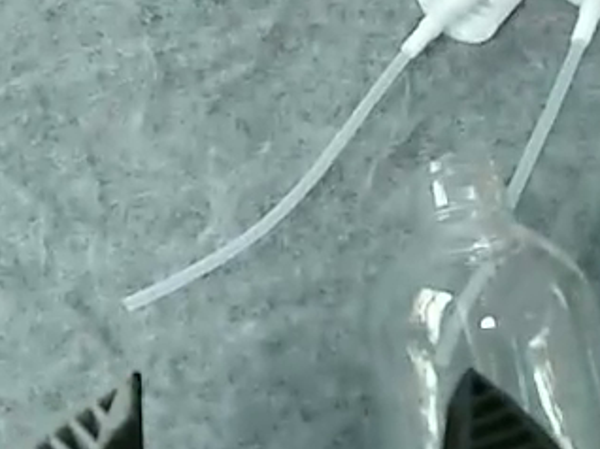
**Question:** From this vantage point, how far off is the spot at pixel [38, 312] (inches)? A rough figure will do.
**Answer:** roughly 8 inches

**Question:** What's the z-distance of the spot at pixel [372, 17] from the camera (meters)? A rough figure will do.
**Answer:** roughly 0.22 meters

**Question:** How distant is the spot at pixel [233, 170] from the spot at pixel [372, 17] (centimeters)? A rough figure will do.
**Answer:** roughly 5 centimeters

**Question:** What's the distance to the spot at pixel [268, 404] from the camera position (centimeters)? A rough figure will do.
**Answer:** roughly 18 centimeters

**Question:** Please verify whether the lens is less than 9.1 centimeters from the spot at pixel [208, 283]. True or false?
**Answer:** false

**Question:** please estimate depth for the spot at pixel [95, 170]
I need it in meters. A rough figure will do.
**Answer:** roughly 0.21 meters

